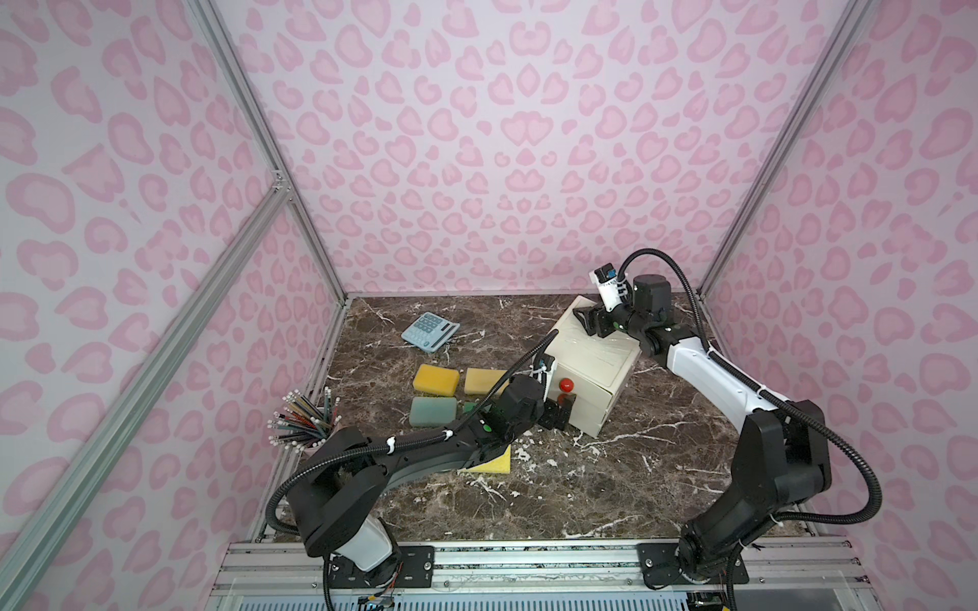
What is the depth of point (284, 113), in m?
0.86
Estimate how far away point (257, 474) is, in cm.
87.4
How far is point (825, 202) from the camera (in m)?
0.82
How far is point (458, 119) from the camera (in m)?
0.88
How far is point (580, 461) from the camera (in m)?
0.89
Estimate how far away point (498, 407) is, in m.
0.65
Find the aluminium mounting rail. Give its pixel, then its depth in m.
(828, 564), 0.758 m
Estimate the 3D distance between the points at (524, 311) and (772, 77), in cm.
79.7
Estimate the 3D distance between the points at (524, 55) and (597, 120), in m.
0.21
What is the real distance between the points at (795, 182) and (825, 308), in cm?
30.4
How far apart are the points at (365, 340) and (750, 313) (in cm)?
110.2
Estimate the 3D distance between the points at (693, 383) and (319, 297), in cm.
105.1
